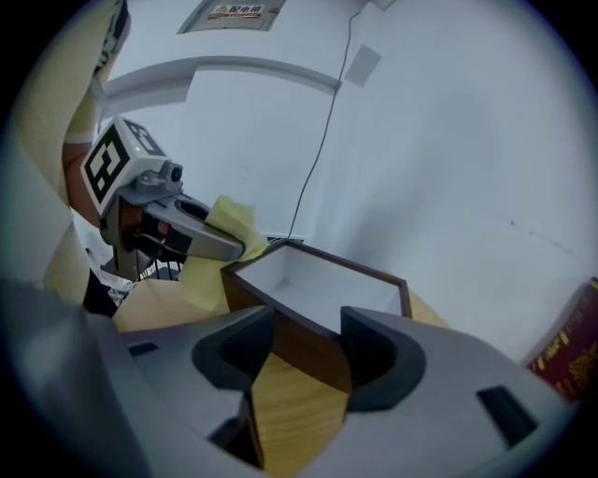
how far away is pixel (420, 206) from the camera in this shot 0.281 m
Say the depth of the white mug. I can't spot any white mug.
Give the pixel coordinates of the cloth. (228, 219)
